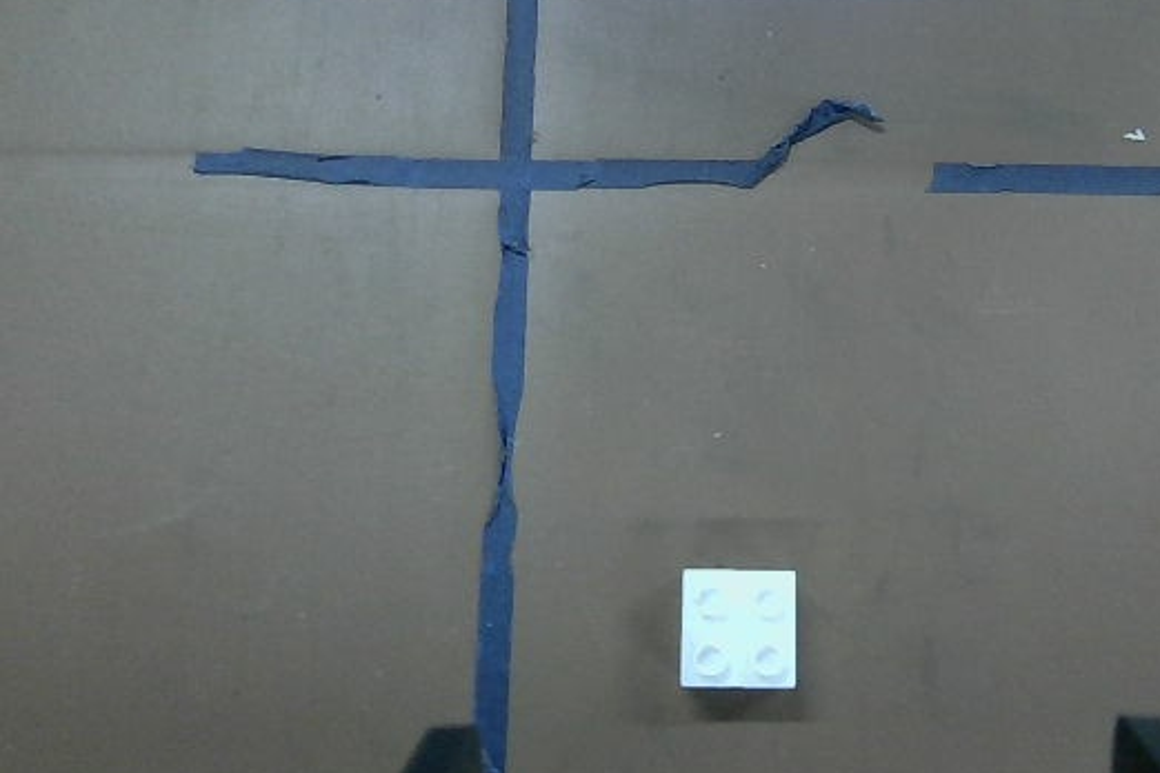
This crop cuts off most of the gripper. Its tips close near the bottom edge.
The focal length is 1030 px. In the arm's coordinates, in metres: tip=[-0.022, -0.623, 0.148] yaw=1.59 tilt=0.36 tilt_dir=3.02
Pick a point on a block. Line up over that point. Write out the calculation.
Block: pixel (738, 614)
Spot straight below the gripper: (736, 696)
Offset right in the image ≈ 0.000 m
Offset up in the image ≈ 0.023 m
Image right, in the arm's axes = (cos(yaw), sin(yaw)) = (cos(1.59), sin(1.59)) = (-0.019, 1.000)
Image up, in the arm's axes = (-sin(yaw), cos(yaw)) = (-1.000, -0.019)
Move = offset right · image right + offset up · image up = 0.000 · (-0.019, 1.000) + 0.023 · (-1.000, -0.019) = (-0.023, 0.000) m
Target = tip + move = (-0.022, -0.623) + (-0.023, 0.000) = (-0.045, -0.623) m
Distance to move = √((-0.023)² + 0.000²) = 0.023 m
Lined up before the move (within 0.02 m)? 0.023 ≥ 0.02, so no
